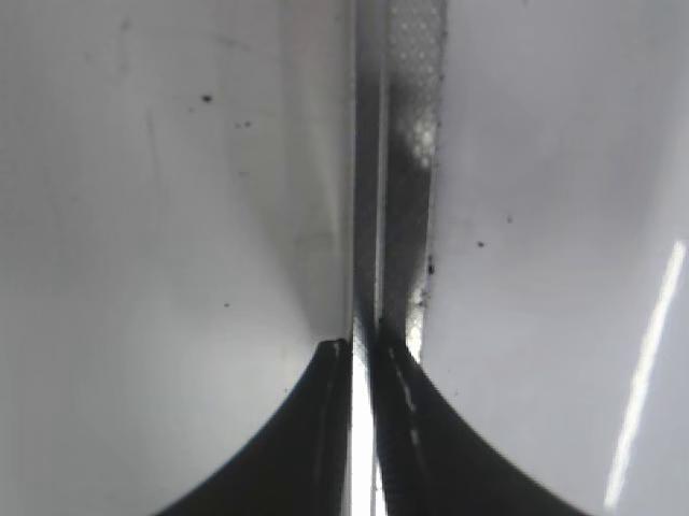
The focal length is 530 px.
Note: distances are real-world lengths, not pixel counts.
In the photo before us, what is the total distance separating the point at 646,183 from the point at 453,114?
0.045 m

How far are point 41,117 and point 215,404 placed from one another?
0.254ft

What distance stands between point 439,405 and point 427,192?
0.147 feet

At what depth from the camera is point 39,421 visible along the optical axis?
0.137 metres

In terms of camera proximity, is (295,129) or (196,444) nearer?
(295,129)

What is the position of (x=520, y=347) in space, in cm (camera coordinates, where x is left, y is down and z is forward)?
(-4.3, 2.6, 12.9)

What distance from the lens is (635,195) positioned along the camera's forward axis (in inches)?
4.55

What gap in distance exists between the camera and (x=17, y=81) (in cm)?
10.1

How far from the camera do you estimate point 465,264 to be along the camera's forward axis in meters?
0.120

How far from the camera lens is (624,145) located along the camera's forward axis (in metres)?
0.111

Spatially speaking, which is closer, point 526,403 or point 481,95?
point 481,95

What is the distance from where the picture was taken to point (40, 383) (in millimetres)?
132

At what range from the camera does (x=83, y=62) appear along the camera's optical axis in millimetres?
100

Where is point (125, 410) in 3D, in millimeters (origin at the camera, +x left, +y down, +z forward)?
(56, 43, 136)

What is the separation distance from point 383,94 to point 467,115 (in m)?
0.018

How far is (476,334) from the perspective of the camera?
127 mm

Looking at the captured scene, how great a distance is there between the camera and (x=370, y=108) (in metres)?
0.106

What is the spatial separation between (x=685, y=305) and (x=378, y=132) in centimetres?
8.4

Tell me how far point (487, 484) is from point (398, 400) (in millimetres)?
26

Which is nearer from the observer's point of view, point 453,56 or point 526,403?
point 453,56

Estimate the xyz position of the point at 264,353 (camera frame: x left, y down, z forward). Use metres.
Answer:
(0.020, 0.027, 0.129)
